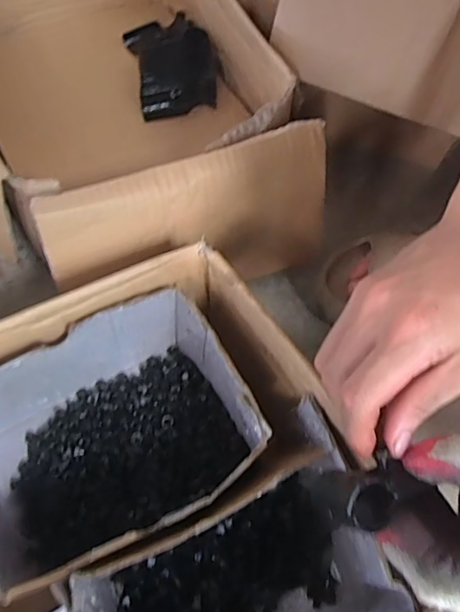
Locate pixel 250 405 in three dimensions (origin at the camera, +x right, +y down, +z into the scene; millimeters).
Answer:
(14, 70, 346)

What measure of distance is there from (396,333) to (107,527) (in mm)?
260

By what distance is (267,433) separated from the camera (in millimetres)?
339

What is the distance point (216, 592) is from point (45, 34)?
65.7 cm

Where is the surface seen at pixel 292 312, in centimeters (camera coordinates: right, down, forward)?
(6.4, 0.8, 51.7)

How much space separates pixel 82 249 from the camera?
41.5cm

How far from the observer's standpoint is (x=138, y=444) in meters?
0.41

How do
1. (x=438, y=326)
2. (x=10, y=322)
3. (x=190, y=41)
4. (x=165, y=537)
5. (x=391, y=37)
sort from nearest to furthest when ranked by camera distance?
(x=438, y=326)
(x=165, y=537)
(x=10, y=322)
(x=391, y=37)
(x=190, y=41)

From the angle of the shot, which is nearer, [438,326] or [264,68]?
[438,326]

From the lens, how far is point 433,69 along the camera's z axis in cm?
51.2

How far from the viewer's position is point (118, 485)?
1.254 ft

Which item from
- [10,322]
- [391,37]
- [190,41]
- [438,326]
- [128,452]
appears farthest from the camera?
[190,41]

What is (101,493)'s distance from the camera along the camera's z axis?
37.9cm

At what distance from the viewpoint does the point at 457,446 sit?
25.1cm

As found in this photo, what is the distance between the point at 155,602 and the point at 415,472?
0.735 ft

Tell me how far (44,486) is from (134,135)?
0.39 metres

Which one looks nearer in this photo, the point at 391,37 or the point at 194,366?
the point at 194,366

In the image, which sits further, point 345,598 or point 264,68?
point 264,68

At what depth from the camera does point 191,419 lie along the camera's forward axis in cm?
41.6

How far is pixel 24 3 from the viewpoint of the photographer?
24.47 inches

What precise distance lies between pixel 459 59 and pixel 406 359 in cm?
39.1

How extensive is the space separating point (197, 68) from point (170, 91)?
0.129 feet

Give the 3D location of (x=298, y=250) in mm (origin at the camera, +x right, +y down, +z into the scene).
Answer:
(68, -54, 513)
